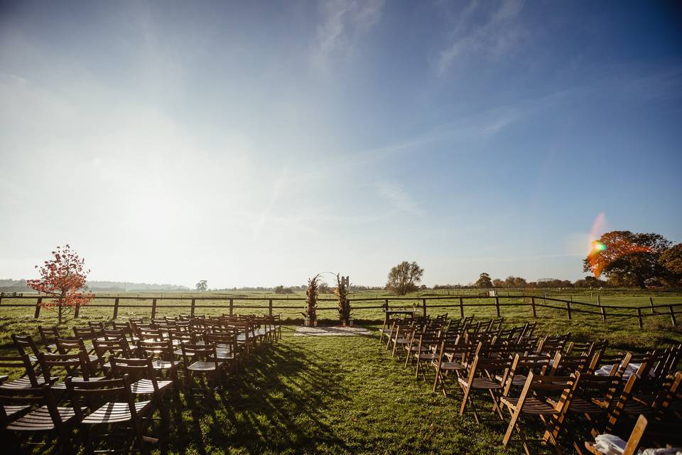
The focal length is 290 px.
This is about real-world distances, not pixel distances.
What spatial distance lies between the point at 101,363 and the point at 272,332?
25.0 feet

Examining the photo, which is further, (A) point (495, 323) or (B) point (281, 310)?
(B) point (281, 310)

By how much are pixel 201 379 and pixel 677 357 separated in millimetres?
9226

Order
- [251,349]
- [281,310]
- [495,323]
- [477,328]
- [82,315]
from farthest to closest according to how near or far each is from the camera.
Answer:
1. [281,310]
2. [82,315]
3. [495,323]
4. [251,349]
5. [477,328]

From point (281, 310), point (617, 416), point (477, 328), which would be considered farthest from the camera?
point (281, 310)

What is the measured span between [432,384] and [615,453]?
12.5ft

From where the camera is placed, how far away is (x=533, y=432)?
4430 millimetres

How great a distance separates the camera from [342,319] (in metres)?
16.1

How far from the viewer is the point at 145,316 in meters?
21.2

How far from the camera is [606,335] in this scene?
39.7 feet

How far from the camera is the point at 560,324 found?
46.1 ft

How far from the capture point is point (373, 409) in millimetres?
5238

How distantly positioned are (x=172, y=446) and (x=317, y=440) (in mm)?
2015

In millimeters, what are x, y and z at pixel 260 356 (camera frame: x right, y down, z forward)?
(-2506, 4007, 8977)

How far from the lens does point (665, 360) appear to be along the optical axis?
4551 millimetres

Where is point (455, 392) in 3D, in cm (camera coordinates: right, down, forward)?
(241, 348, 611)

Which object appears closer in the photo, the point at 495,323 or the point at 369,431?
the point at 369,431

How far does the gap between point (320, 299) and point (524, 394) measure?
13.5 metres

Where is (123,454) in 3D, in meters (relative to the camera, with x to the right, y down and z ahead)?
(-2.82, 2.94, 3.74)

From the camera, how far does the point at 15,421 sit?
359 centimetres

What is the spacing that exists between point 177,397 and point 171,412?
26.4 inches

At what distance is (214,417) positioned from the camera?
192 inches
